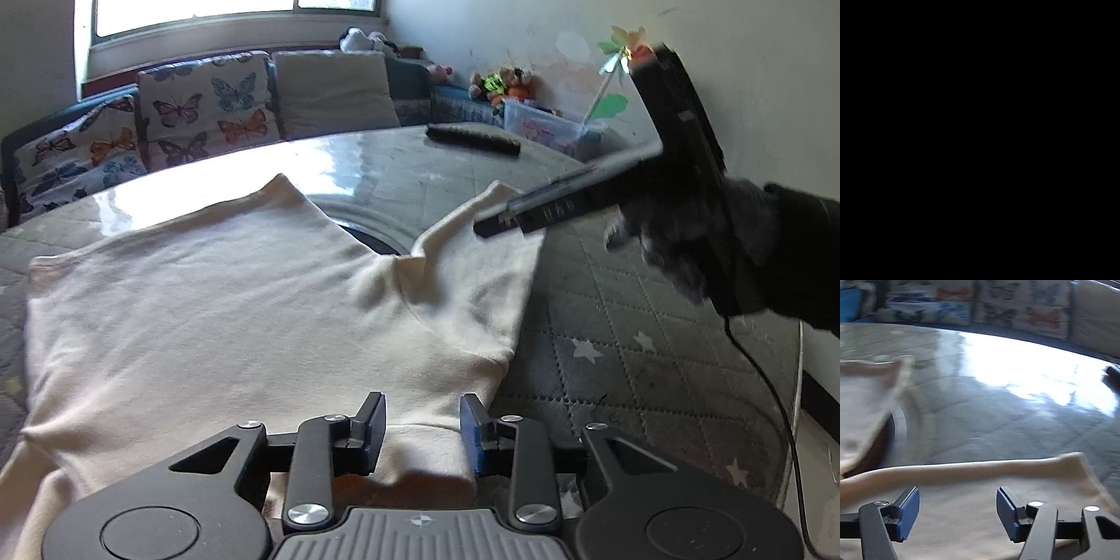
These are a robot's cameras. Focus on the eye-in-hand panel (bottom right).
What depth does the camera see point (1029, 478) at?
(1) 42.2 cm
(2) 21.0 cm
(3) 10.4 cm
(2) 21.0 cm
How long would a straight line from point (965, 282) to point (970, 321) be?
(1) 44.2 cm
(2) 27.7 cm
(2) 27.7 cm
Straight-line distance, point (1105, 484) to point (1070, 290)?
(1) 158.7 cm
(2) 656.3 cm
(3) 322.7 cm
(1) 158.7 cm
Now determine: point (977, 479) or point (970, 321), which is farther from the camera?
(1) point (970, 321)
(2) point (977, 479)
(1) point (970, 321)
